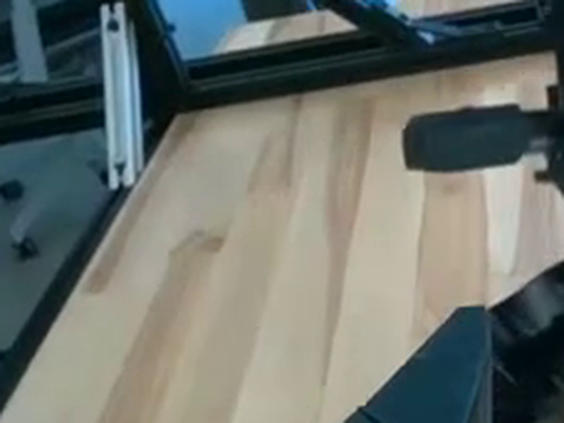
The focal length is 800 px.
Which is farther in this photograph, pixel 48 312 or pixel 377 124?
pixel 377 124

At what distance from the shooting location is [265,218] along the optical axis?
569 mm

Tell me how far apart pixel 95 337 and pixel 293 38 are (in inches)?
15.41

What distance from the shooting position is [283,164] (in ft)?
2.048

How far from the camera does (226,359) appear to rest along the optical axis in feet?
1.521

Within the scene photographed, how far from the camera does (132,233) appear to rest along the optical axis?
1.993ft

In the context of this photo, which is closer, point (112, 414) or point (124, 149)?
point (112, 414)

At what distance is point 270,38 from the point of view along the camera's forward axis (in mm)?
819

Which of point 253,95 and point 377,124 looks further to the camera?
point 253,95

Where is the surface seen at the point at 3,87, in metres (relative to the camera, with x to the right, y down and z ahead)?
(-0.258, -0.119, 0.858)

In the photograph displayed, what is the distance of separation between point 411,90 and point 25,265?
1851 millimetres

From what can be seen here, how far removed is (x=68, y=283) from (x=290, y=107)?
232 millimetres

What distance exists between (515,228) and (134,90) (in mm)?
357

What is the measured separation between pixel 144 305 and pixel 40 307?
0.076 meters

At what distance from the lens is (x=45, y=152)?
291.0 cm

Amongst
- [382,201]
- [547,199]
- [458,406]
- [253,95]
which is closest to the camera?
[458,406]

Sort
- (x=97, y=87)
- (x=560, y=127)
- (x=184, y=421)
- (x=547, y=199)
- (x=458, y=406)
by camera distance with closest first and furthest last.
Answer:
(x=458, y=406), (x=560, y=127), (x=184, y=421), (x=547, y=199), (x=97, y=87)

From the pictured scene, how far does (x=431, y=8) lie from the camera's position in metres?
0.772

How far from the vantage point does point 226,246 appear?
1.830ft

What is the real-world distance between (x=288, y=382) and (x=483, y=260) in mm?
130

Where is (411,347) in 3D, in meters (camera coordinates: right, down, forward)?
(0.068, 0.072, 0.423)

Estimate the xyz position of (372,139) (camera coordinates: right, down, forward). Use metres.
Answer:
(0.069, -0.055, 0.616)

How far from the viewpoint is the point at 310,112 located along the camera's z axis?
0.682 metres
